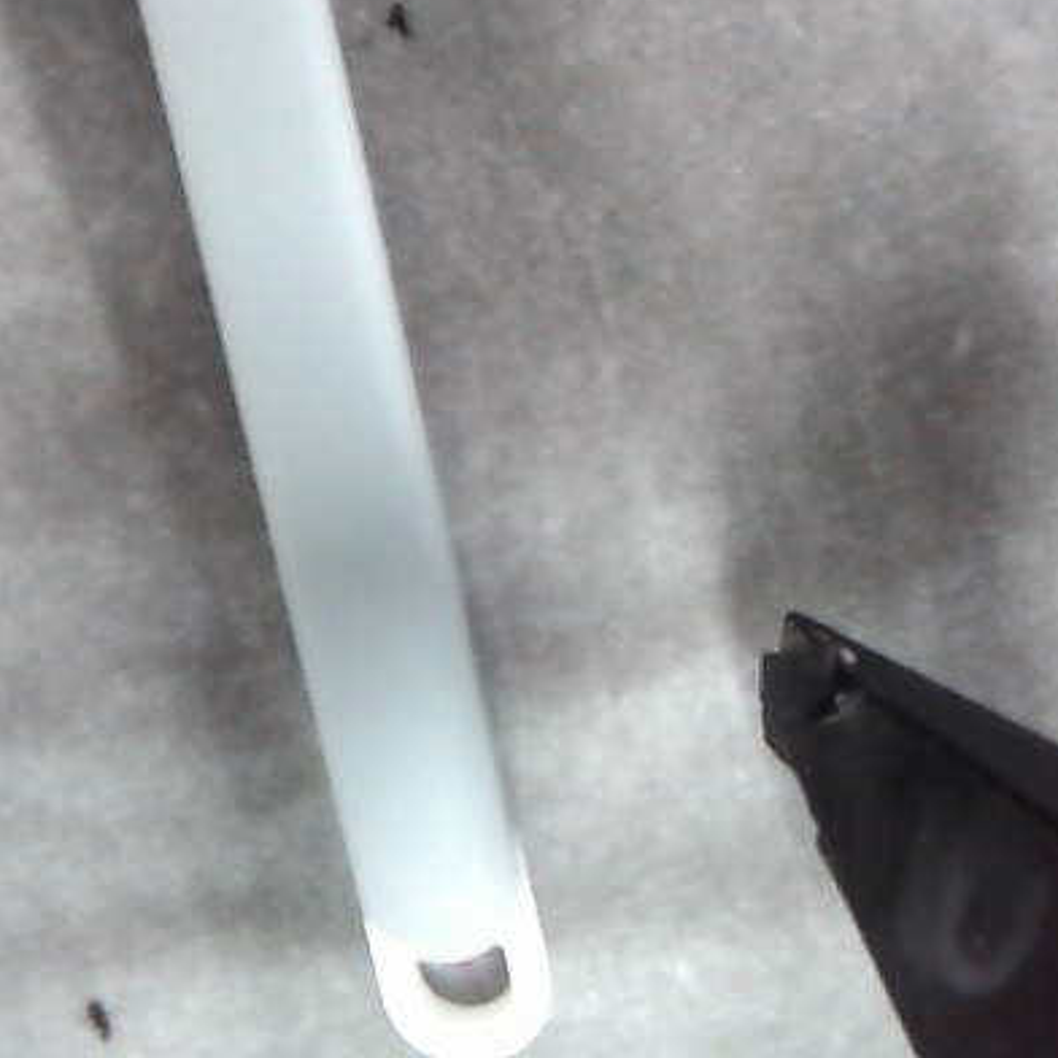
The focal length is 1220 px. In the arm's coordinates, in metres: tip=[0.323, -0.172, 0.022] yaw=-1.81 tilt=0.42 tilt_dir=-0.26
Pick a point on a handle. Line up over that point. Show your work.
Handle: pixel (303, 414)
Spot straight below the gripper: (363, 659)
Offset right in the image ≈ -0.006 m
Offset up in the image ≈ 0.026 m
Image right, in the arm's axes = (cos(yaw), sin(yaw)) = (cos(-1.81), sin(-1.81)) = (-0.237, -0.972)
Image up, in the arm's axes = (-sin(yaw), cos(yaw)) = (0.972, -0.237)
Move = offset right × image right + offset up × image up = -0.006 × (-0.237, -0.972) + 0.026 × (0.972, -0.237) = (0.027, 0.000) m
Target = tip + move = (0.323, -0.172) + (0.027, 0.000) = (0.350, -0.172) m
Distance to move = √(0.027² + 0.000²) = 0.027 m
Lined up already (within 0.02 m)? 0.027 ≥ 0.02, so no
